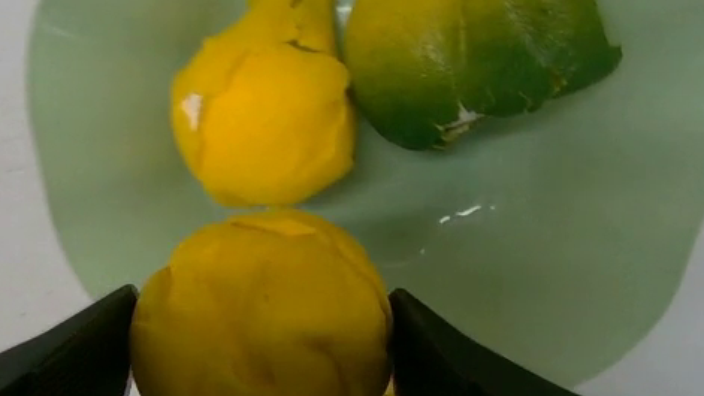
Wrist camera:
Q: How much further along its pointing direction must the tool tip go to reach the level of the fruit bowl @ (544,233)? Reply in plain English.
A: Along the tool axis, the fruit bowl sits beyond the tool tip by 5.2 cm.
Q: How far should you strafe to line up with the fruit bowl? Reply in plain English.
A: The off-center distance of the fruit bowl from the gripper centerline is 9.8 cm to the right.
